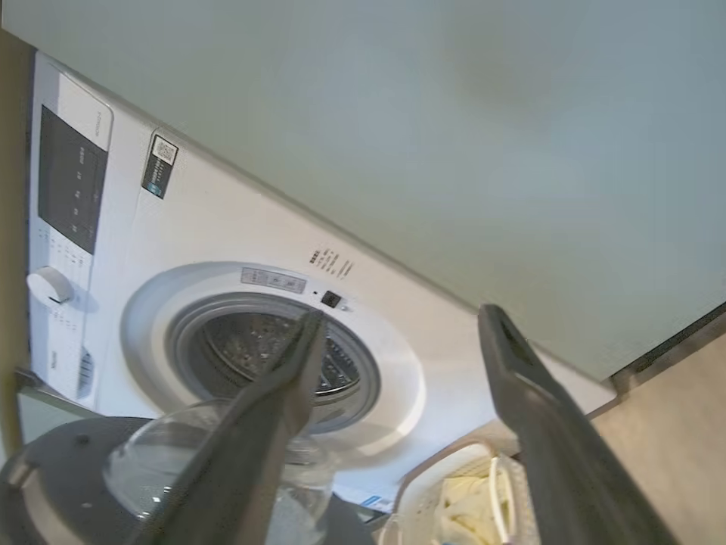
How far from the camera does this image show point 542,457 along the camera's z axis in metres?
0.066

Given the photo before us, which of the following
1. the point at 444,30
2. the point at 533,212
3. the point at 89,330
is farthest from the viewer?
the point at 89,330

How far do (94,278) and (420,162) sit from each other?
1.436 feet

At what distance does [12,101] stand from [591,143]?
56.3cm

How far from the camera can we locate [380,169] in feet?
1.196

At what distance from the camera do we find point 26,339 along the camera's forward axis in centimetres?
61.5

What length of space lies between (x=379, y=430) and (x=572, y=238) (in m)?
0.472

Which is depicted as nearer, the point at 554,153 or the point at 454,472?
the point at 554,153

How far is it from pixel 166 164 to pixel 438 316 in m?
0.344

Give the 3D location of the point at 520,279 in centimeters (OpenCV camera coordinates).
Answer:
(18.5, 0.9, 41.7)

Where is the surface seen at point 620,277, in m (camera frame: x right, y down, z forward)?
(0.300, 0.006, 0.399)

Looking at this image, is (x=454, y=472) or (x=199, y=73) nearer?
(x=199, y=73)

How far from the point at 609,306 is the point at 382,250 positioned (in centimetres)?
28.9

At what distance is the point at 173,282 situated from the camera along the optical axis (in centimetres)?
50.0

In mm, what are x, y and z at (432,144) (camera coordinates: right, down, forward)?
(65, -121, 344)

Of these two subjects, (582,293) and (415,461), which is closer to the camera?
(582,293)

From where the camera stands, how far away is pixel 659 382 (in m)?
0.507

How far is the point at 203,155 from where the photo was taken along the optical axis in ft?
1.250

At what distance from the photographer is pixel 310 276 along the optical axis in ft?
1.479

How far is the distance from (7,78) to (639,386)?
870 mm

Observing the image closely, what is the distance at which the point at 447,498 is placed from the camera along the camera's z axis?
0.656 m

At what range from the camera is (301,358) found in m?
0.086

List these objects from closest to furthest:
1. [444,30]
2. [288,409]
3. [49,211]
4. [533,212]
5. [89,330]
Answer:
[288,409] < [444,30] < [533,212] < [49,211] < [89,330]
